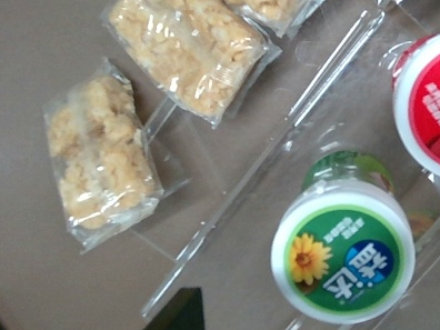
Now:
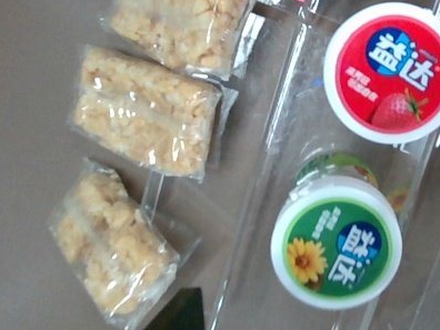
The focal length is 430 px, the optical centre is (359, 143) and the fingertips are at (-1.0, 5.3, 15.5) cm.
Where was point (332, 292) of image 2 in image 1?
[321, 302]
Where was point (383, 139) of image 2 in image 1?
[436, 169]
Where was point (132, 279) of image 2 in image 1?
[109, 198]
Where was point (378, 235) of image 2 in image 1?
[391, 262]
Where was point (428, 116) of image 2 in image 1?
out of view
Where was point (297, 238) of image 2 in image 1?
[307, 234]
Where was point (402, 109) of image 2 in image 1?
out of view
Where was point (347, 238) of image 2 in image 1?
[358, 253]
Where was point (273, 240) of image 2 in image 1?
[282, 227]
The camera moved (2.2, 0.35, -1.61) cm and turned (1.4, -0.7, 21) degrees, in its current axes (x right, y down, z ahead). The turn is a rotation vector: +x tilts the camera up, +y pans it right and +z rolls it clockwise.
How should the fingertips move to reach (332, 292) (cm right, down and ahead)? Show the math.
Same point in image 1: (321, 302)
Lens distortion: small
With the camera's turn undone = (321, 302) rotated by (-1.4, 0.7, -21) degrees = (388, 316)
Parallax in x = 388 - 332 = 56 px
Pixels from centre = 388 - 359 = 29 px
Depth = (focal length * move right - pixels from centre * move ahead) / parallax = (430 * 2.2 - 29 * (-1.61)) / 56 = (946 - (-46.69)) / 56 = 992.69 / 56 = 17.7 cm
Right of the camera = (x - centre x) * depth / focal length = (332 - 359) * 17.7 / 430 = -1.1 cm
Down from the camera = (y - centre y) * depth / focal length = (292 - 143) * 17.7 / 430 = 6.1 cm
Offset = (right, down, depth) - fingertips = (-1.1, 6.1, 17.7) - (-1.0, 5.3, 15.5) = (-0.1, 0.8, 2.2) cm
Is that point where the fingertips would close? no
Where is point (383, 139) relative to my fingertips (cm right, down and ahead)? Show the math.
Same point in image 1: (436, 169)
Lens distortion: small
With the camera's turn undone = (436, 169) rotated by (-1.4, 0.7, -21) degrees = (448, 149)
Parallax in x = 448 - 383 = 65 px
Pixels from centre = 448 - 359 = 89 px
Depth = (focal length * move right - pixels from centre * move ahead) / parallax = (430 * 2.2 - 89 * (-1.61)) / 65 = (946 - (-143.29)) / 65 = 1089.29 / 65 = 16.8 cm
Right of the camera = (x - centre x) * depth / focal length = (383 - 359) * 16.8 / 430 = 0.9 cm
Down from the camera = (y - centre y) * depth / focal length = (139 - 143) * 16.8 / 430 = -0.2 cm
Offset = (right, down, depth) - fingertips = (0.9, -0.2, 16.8) - (-1.0, 5.3, 15.5) = (1.9, -5.5, 1.3) cm
Is that point where the fingertips would close? no
